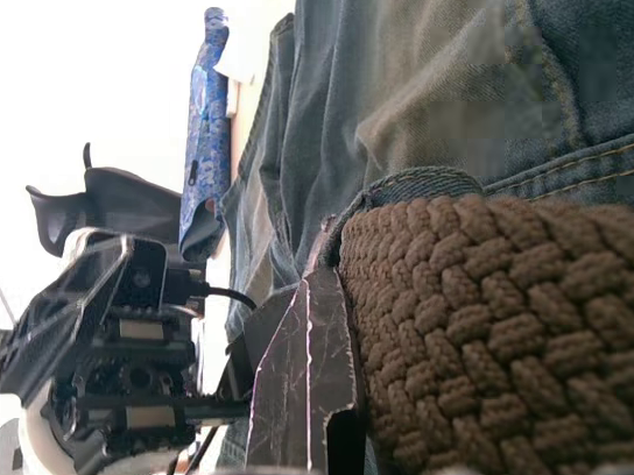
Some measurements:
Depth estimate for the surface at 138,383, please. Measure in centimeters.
17.6 centimetres

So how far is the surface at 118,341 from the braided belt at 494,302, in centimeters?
14.9 centimetres

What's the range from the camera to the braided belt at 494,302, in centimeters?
6.5 centimetres

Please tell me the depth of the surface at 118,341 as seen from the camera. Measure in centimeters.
17.2 centimetres

